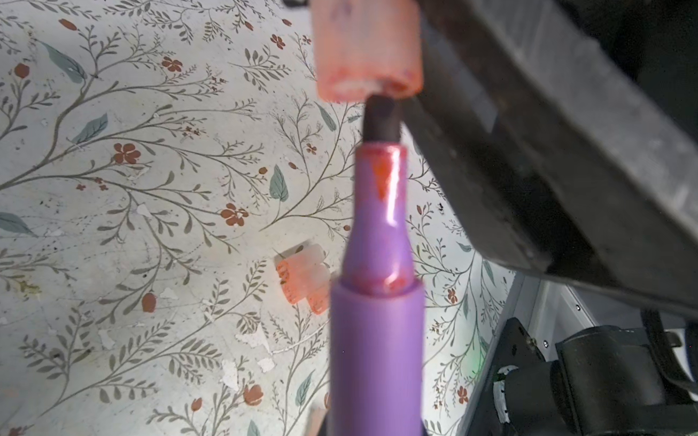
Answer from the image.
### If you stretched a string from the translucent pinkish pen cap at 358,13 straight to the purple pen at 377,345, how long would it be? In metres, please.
0.041 metres

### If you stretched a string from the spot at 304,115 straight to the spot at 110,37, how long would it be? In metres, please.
0.159 metres

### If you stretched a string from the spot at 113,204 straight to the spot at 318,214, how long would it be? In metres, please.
0.148 metres

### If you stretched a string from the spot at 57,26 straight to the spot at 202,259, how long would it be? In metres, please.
0.174 metres

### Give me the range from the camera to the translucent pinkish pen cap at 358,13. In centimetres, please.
4.7 centimetres

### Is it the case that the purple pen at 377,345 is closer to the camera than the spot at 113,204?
yes

